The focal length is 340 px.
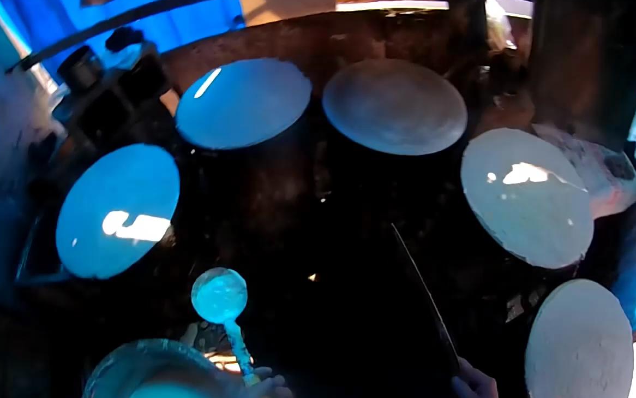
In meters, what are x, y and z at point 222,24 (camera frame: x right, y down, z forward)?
(-0.325, -0.633, 1.048)

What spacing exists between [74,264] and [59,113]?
1.745 feet

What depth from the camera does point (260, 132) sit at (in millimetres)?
788

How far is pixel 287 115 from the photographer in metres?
0.81

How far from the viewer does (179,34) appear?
1.07 meters

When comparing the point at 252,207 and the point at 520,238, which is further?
the point at 252,207

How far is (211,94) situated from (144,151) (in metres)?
0.26

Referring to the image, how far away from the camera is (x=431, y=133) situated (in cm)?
76.0

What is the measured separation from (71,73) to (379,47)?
1032mm

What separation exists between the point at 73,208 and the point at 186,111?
1.344ft

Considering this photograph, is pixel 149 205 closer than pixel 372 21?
Yes

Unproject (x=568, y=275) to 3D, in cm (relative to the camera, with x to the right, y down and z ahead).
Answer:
(62.1, 16.2, 63.6)

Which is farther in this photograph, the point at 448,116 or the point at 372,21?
the point at 372,21

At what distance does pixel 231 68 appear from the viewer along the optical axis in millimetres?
953

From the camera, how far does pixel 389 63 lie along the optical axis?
3.017 feet

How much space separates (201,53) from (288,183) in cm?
62.2

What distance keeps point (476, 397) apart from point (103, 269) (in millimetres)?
762

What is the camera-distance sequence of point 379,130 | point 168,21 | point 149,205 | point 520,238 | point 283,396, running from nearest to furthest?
point 283,396
point 520,238
point 149,205
point 379,130
point 168,21

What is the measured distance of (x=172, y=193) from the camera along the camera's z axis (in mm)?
705

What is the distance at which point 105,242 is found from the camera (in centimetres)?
63.5

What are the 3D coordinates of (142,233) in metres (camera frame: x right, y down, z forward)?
(-0.378, 0.069, 0.647)

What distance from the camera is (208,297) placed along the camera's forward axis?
551mm

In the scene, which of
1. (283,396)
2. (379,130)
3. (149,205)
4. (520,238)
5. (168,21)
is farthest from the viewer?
(168,21)
